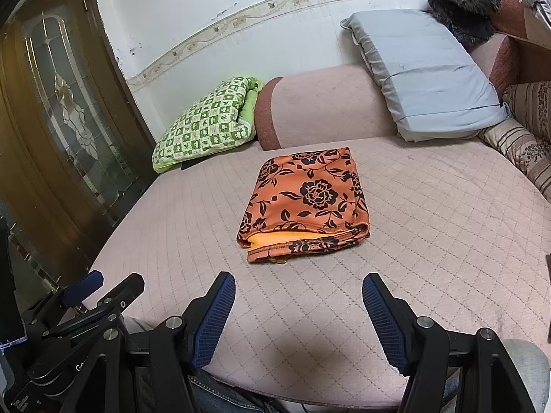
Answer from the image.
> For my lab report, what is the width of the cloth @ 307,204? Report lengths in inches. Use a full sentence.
The cloth @ 307,204 is approximately 9.7 in in width.
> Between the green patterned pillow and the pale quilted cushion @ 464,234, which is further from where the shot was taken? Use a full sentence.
In this photo, of the pale quilted cushion @ 464,234 and the green patterned pillow, the more distant one is the green patterned pillow.
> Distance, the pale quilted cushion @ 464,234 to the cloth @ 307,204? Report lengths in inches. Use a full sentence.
Measured point to point, the pale quilted cushion @ 464,234 and the cloth @ 307,204 are 12.3 in apart.
